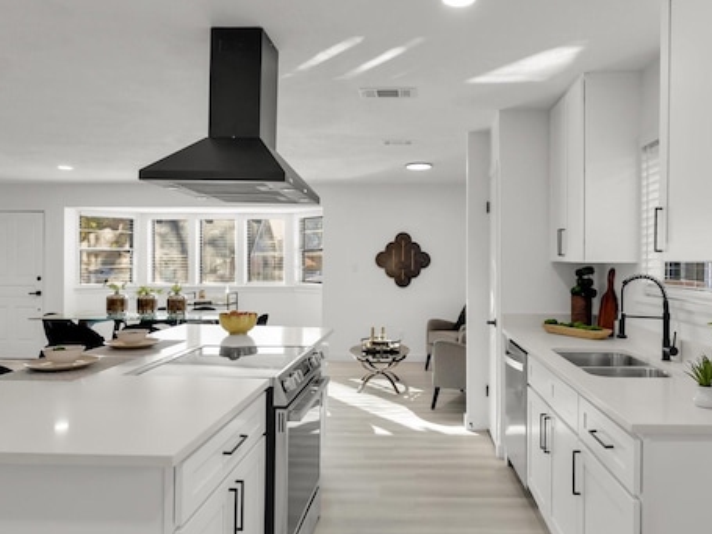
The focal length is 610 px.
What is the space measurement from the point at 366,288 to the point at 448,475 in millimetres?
4607

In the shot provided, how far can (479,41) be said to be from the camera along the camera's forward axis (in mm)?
2865

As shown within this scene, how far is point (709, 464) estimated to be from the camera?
1.69 meters

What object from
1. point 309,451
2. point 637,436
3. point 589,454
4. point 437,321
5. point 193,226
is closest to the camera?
point 637,436

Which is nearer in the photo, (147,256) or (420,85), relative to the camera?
(420,85)

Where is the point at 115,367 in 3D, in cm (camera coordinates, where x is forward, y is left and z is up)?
(274, 103, -43)

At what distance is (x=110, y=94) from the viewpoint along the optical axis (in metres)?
3.98

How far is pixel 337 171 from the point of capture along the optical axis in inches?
280

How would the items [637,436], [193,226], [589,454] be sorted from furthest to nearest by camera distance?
[193,226] > [589,454] > [637,436]

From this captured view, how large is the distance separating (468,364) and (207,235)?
5.61 meters

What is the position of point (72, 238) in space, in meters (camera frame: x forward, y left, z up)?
(8.98, 3.94, 0.40)

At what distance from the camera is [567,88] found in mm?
3654

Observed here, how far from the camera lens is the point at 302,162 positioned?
6.47m

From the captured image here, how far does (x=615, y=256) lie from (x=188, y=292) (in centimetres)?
699

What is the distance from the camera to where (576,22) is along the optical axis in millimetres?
2615

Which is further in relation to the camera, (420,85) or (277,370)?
(420,85)

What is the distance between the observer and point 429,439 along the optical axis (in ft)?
15.3

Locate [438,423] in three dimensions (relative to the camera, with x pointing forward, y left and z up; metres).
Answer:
(5.09, -0.70, -1.30)

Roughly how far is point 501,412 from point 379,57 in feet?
8.14

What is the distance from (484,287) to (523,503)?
1870 mm

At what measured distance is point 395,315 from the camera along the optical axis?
834cm

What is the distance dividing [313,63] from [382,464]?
2.56 m

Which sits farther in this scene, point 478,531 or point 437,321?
point 437,321
